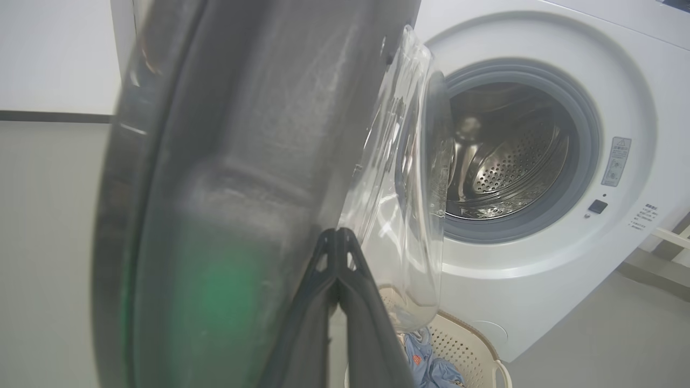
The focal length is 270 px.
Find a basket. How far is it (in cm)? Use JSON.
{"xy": [461, 345], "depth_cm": 58.1}
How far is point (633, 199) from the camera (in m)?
0.409
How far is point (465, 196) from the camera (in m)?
0.533
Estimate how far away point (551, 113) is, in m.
0.413
